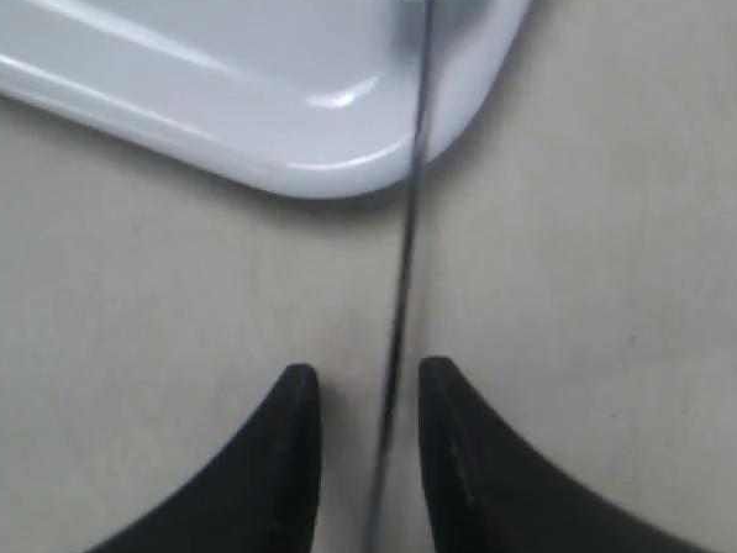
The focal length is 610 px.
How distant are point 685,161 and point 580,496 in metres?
0.077

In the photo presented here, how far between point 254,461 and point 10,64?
0.080m

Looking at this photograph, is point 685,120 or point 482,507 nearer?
point 482,507

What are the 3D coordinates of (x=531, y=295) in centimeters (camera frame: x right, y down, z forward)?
(3.4, 0.4, 12.8)

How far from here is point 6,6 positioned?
0.104m

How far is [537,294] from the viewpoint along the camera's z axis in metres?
0.128

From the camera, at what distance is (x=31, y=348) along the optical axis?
0.131m

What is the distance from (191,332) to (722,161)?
11.3 cm

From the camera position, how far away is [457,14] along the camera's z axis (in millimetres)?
106

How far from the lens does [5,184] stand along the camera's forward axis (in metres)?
0.119

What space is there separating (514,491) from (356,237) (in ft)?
0.208

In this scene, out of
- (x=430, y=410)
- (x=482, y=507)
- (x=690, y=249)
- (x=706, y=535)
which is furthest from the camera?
(x=706, y=535)

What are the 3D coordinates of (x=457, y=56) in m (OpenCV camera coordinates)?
(0.016, -0.040, 0.108)

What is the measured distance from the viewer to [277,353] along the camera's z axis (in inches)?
5.20

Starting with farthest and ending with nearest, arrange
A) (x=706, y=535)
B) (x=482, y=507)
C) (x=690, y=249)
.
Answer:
(x=706, y=535)
(x=690, y=249)
(x=482, y=507)

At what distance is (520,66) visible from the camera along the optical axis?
0.113 m

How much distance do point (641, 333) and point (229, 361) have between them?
8.8cm

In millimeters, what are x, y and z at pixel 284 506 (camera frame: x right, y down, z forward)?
(-10, 28, 76)

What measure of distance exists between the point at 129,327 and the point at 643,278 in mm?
108

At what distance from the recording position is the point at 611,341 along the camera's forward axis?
13.2 centimetres

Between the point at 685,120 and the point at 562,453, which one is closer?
the point at 685,120

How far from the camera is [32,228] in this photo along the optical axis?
0.122 metres

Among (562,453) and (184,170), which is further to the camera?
(562,453)
